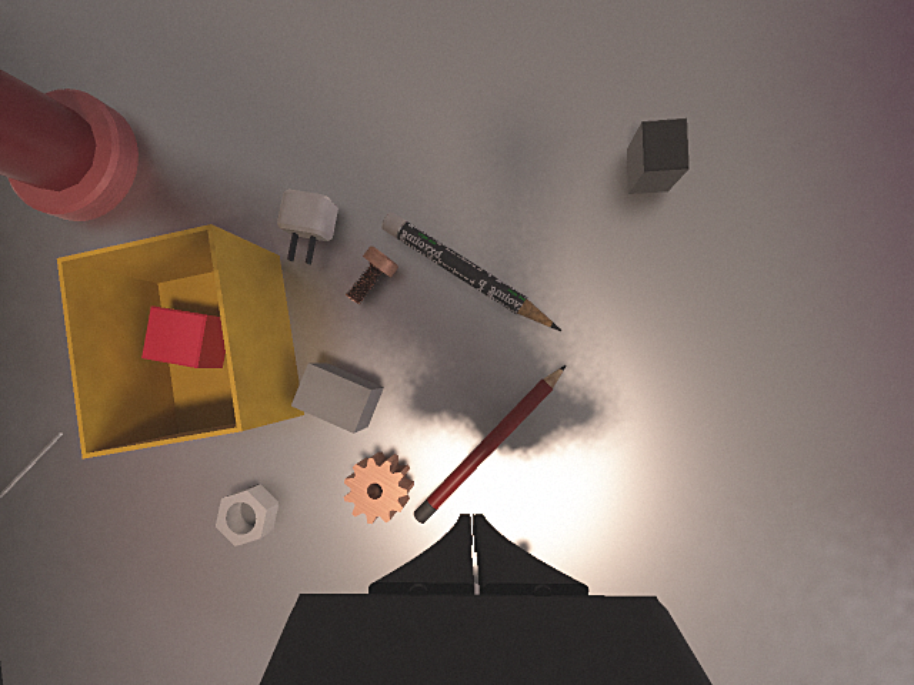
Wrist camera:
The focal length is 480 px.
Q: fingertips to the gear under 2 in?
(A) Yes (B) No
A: (B) No
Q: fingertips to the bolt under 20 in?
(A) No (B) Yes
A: (B) Yes
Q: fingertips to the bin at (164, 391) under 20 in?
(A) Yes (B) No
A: (A) Yes
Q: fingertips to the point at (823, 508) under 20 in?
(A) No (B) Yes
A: (B) Yes
